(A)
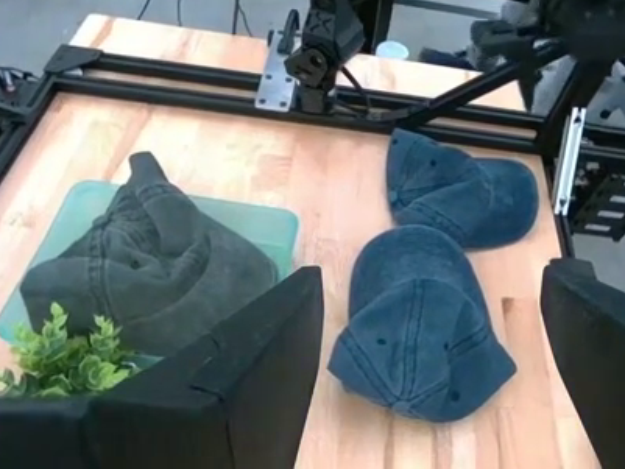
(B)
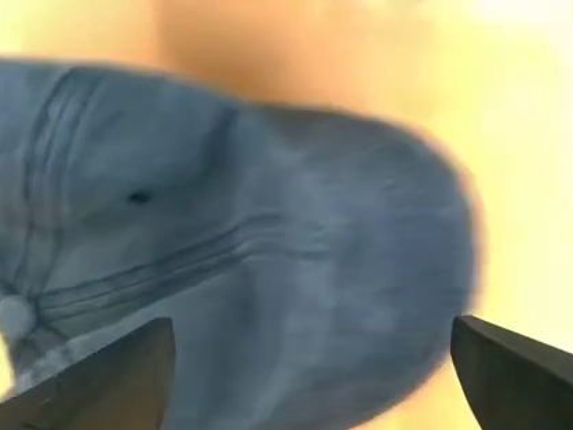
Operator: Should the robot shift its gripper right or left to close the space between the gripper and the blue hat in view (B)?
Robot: left
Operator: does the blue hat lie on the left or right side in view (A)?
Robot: right
